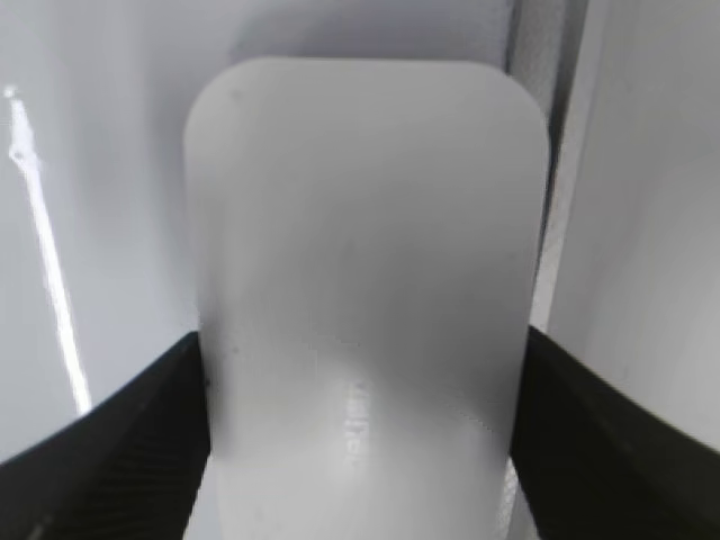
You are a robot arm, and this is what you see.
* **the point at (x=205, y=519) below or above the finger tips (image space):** below
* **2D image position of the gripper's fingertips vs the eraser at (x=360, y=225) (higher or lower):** lower
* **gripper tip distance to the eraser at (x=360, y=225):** 4.1 cm
